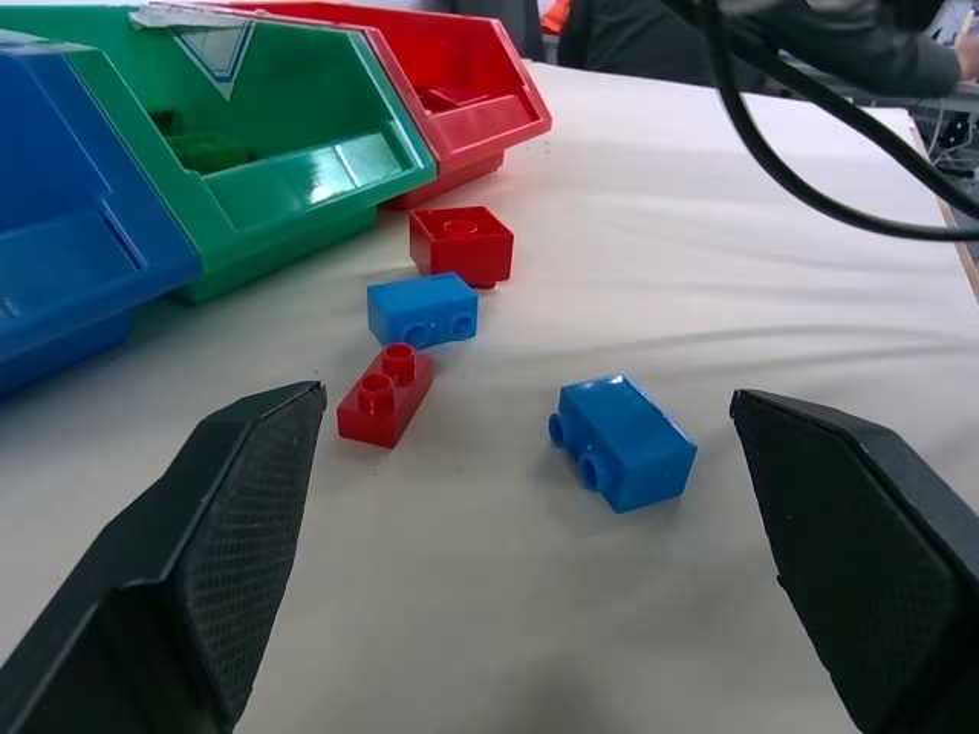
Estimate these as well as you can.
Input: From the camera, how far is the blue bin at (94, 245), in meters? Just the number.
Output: 0.155
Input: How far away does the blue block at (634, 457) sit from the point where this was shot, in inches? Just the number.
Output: 5.5
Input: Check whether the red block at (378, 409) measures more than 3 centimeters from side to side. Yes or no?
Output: No
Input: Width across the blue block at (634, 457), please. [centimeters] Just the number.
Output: 2.7
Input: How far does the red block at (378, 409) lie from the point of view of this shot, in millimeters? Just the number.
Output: 159
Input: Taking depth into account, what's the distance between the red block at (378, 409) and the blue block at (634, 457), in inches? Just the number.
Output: 2.6
